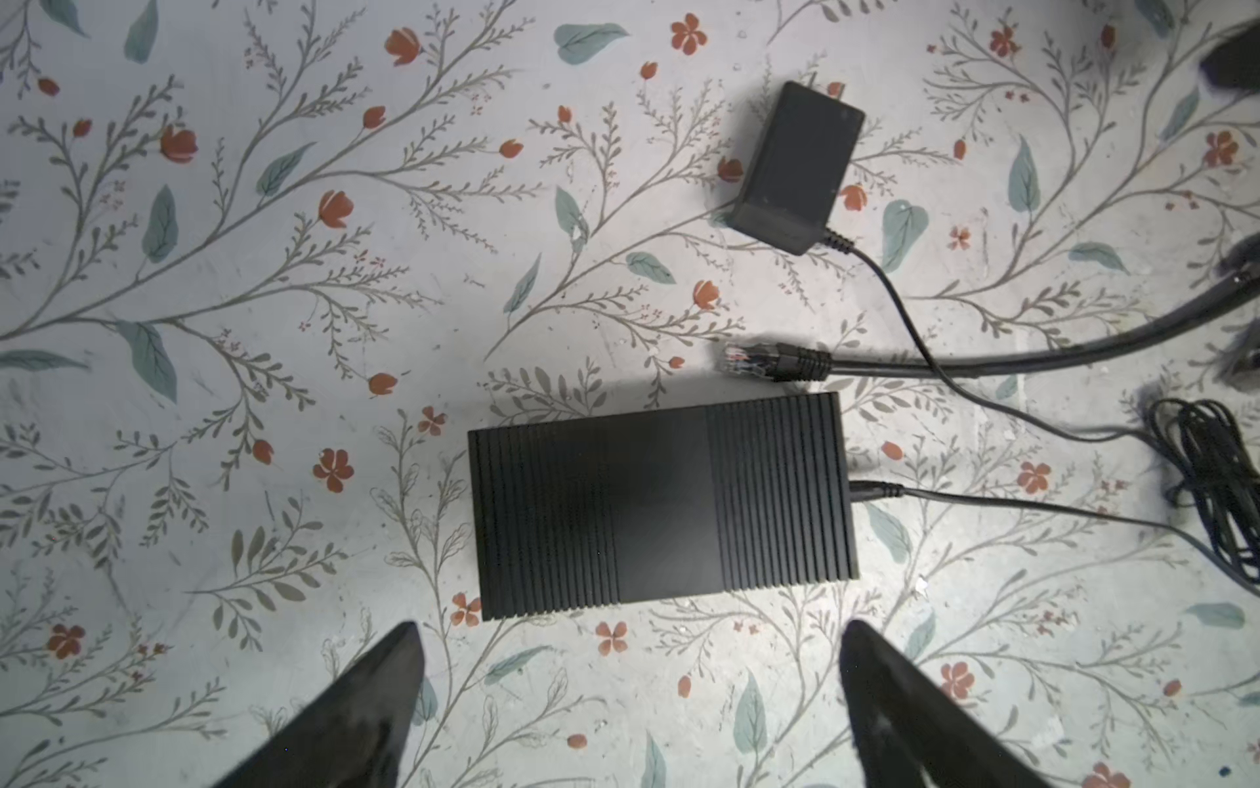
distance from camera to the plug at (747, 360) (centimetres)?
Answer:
around 18.2 cm
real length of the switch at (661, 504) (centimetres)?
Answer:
around 14.2 cm
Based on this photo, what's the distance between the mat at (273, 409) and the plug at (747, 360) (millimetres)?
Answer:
around 202 mm
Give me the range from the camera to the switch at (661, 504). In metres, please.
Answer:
around 0.167 m
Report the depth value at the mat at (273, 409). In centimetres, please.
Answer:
around 19.0 cm
